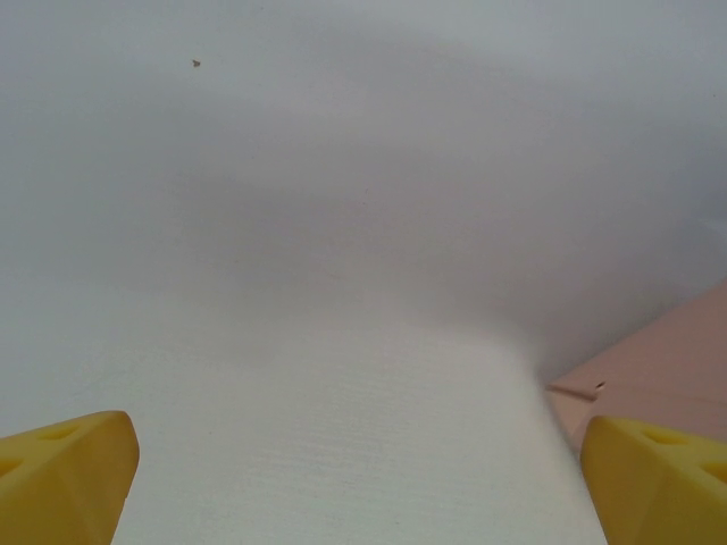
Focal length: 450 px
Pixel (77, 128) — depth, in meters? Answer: 0.218
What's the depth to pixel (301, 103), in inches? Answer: 9.9
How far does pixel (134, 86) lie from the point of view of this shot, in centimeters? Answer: 23.0
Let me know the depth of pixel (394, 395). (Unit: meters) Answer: 0.229
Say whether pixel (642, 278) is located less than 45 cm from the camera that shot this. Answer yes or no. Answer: yes
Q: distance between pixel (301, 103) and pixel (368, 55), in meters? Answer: 0.057
